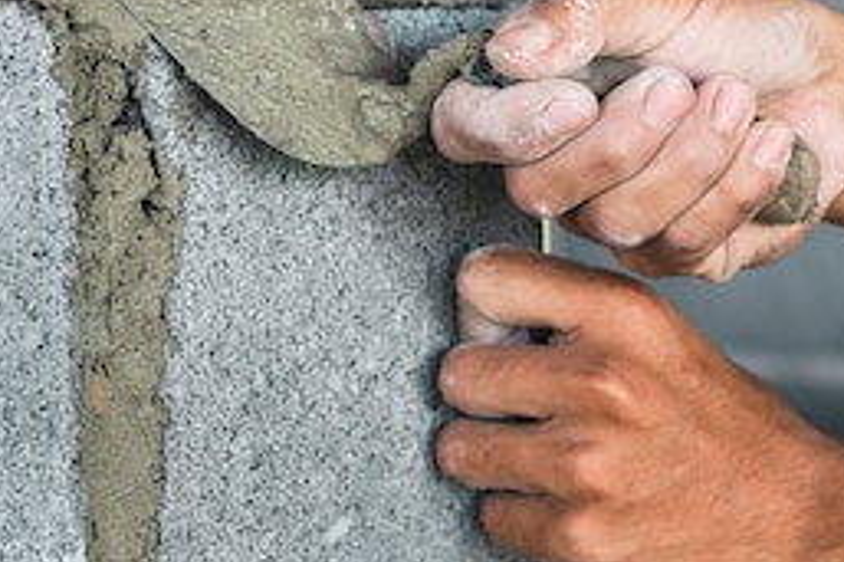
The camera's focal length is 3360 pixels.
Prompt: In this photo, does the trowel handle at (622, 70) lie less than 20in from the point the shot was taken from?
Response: no

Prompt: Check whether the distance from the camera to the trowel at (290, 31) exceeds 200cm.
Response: no

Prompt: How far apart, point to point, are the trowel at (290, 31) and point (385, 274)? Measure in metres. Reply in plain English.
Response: From the trowel at (290, 31) to point (385, 274) it is 0.084m.

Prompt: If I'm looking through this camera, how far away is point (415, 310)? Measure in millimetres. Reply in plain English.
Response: In camera coordinates, point (415, 310) has a depth of 983mm.

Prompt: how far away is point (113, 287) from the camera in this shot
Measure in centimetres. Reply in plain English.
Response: Point (113, 287) is at a depth of 89.7cm.

